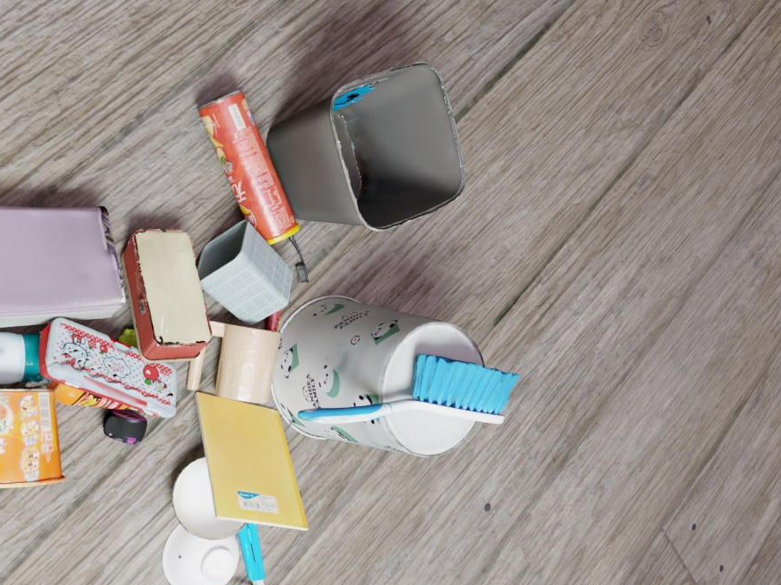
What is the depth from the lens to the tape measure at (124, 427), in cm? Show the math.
Edge pixels: (102, 427), (147, 427)
Actual span parallel to the image plane ≈ 6.0 cm
Apparent span = 147 − 102 = 45 px
Focal length ≈ 810 px
Depth = focal length × actual span / apparent span = 810 × 6.0 / 45 = 108.0 cm
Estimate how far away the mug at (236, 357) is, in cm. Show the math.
Edge pixels: (189, 361), (272, 376)
Actual span parallel to the image plane ≈ 12.1 cm
Apparent span = √((272 − 189)² + (376 − 361)²) = 84 px
Depth = focal length × actual span / apparent span = 810 × 12.1 / 84 = 116.7 cm
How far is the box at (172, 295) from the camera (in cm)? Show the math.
Edge pixels: (154, 229), (178, 360)
Actual span parallel to the image plane ≈ 17.4 cm
Apparent span = √((178 − 154)² + (360 − 229)²) = 133 px
Depth = focal length × actual span / apparent span = 810 × 17.4 / 133 = 106.0 cm
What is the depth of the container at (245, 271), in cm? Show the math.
Edge pixels: (211, 240), (277, 311)
Actual span parallel to the image plane ≈ 13.6 cm
Apparent span = √((277 − 211)² + (311 − 240)²) = 97 px
Depth = focal length × actual span / apparent span = 810 × 13.6 / 97 = 113.6 cm
